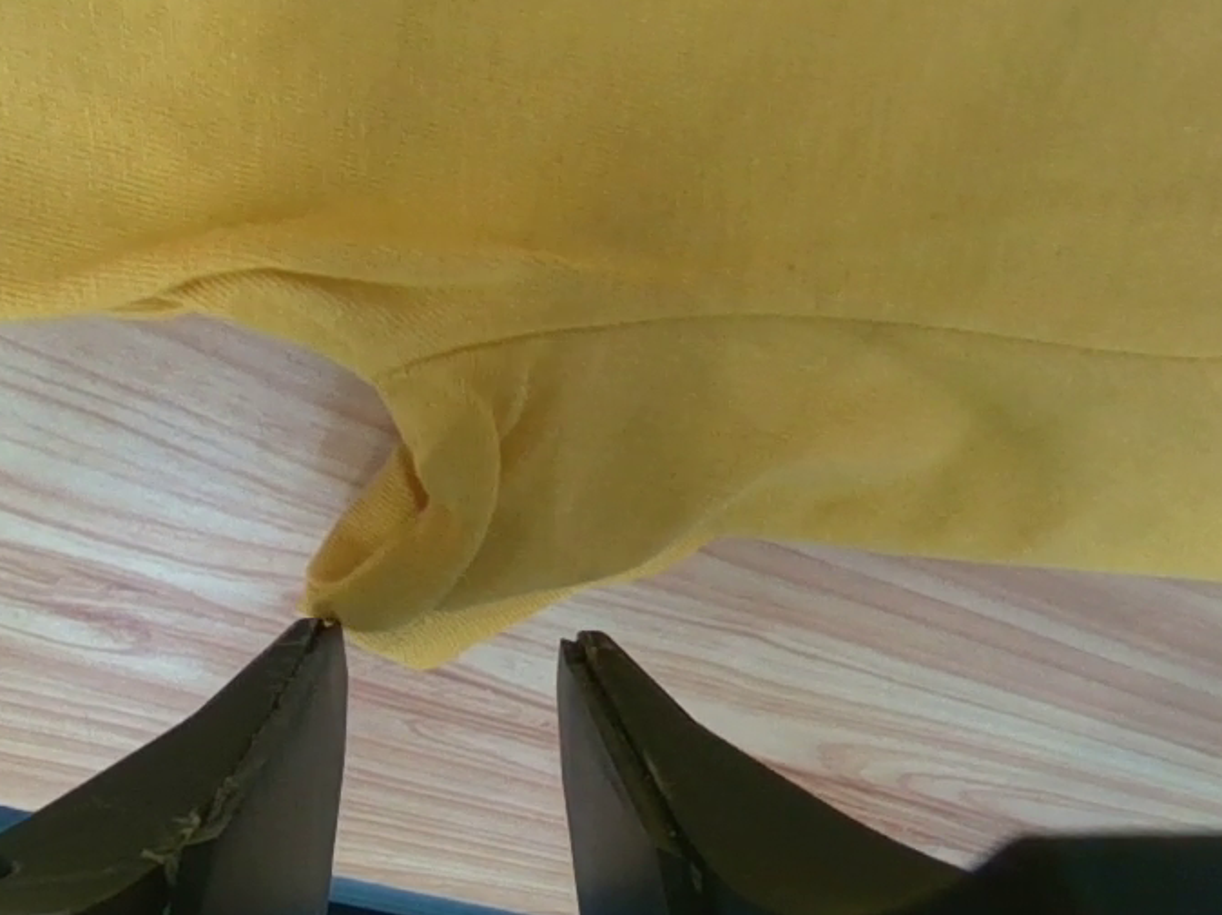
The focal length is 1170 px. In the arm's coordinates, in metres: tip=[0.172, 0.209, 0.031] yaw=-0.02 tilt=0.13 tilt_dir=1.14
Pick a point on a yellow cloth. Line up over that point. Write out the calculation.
Yellow cloth: at (961, 211)
Where the gripper would land: (442, 589)
Offset right in the picture ≈ 0.058 m
Offset up in the picture ≈ 0.051 m
Picture right, in the arm's axes = (cos(yaw), sin(yaw)) = (cos(-0.02), sin(-0.02)) = (1.000, -0.020)
Picture up, in the arm's axes = (-sin(yaw), cos(yaw)) = (0.020, 1.000)
Move = offset right × picture right + offset up × picture up = 0.058 × (1.000, -0.020) + 0.051 × (0.020, 1.000) = (0.059, 0.050) m
Target = tip + move = (0.172, 0.209) + (0.059, 0.050) = (0.231, 0.259) m
Distance to move = √(0.059² + 0.050²) = 0.077 m
Lined up already (within 0.02 m)? 0.077 ≥ 0.02, so no
